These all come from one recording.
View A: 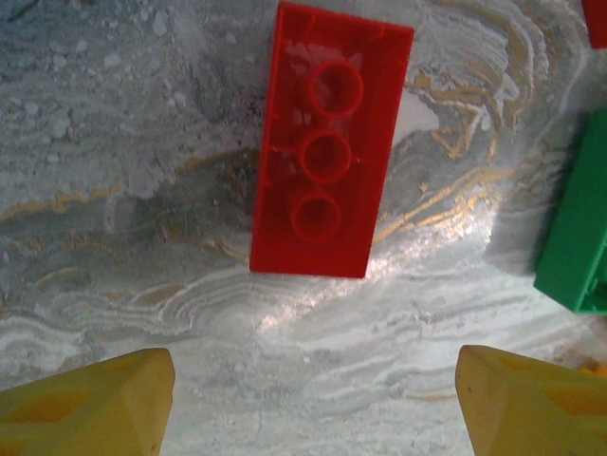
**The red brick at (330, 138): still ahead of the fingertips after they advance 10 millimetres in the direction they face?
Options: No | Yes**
Yes

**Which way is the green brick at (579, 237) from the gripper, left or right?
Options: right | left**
right

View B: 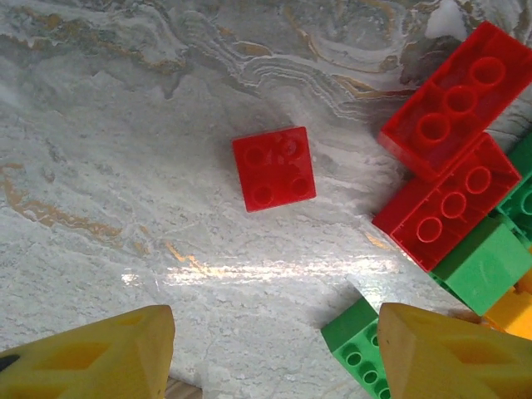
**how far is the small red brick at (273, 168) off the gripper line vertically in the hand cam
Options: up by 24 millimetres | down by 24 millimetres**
up by 24 millimetres

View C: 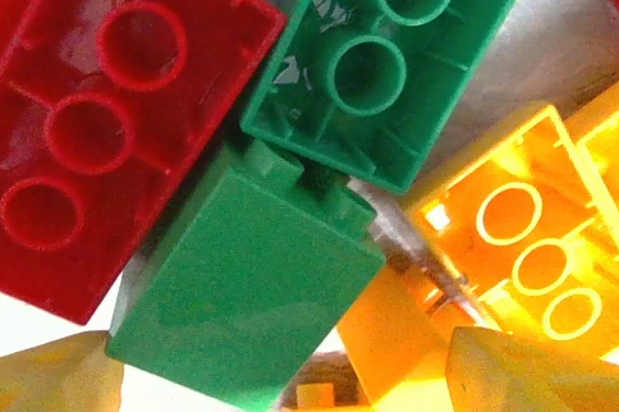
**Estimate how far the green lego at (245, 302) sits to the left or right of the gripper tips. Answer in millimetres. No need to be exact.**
Left by 6 millimetres

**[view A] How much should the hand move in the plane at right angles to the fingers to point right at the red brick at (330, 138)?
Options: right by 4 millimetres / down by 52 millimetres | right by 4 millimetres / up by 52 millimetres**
right by 4 millimetres / up by 52 millimetres

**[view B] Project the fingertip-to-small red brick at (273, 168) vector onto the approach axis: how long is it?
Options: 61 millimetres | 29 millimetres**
61 millimetres

